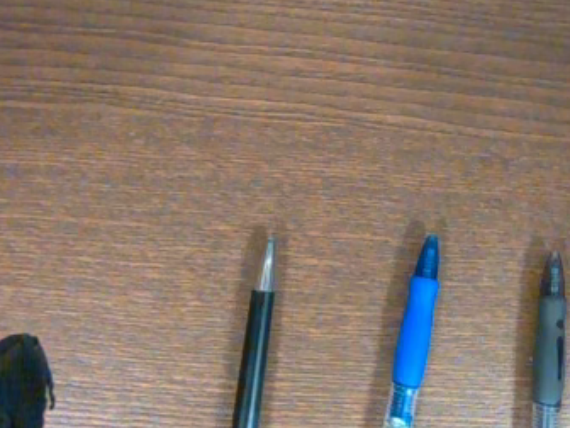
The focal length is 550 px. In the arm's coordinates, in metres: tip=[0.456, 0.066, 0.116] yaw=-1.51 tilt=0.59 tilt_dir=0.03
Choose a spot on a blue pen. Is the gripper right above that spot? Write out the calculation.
Blue pen: at (414, 338)
Spot straight below the gripper: (313, 295)
Error right in the picture ≈ 0.039 m
Error up in the picture ≈ -0.015 m
Picture right, in the arm's axes = (cos(yaw), sin(yaw)) = (cos(-1.51), sin(-1.51)) = (0.061, -0.998)
Picture up, in the arm's axes = (-sin(yaw), cos(yaw)) = (0.998, 0.061)
Move = error right * picture right + error up * picture up = 0.039 * (0.061, -0.998) + (-0.015) * (0.998, 0.061) = (-0.013, -0.040) m
Goal = tip + move = (0.456, 0.066) + (-0.013, -0.040) = (0.443, 0.026) m
Distance to move = sqrt((-0.013)^2 + (-0.040)^2) = 0.042 m
Lined up (within 0.02 m)? 0.042 >= 0.02, so no
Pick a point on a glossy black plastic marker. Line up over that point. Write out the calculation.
Glossy black plastic marker: at (257, 342)
Spot straight below the gripper: (313, 295)
Error right in the picture ≈ -0.021 m
Error up in the picture ≈ -0.017 m
Picture right, in the arm's axes = (cos(yaw), sin(yaw)) = (cos(-1.51), sin(-1.51)) = (0.061, -0.998)
Picture up, in the arm's axes = (-sin(yaw), cos(yaw)) = (0.998, 0.061)
Move = error right * picture right + error up * picture up = -0.021 * (0.061, -0.998) + (-0.017) * (0.998, 0.061) = (-0.018, 0.020) m
Goal = tip + move = (0.456, 0.066) + (-0.018, 0.020) = (0.438, 0.086) m
Distance to move = sqrt((-0.018)^2 + 0.020^2) = 0.027 m
Already lined up (within 0.02 m)? 0.027 >= 0.02, so no
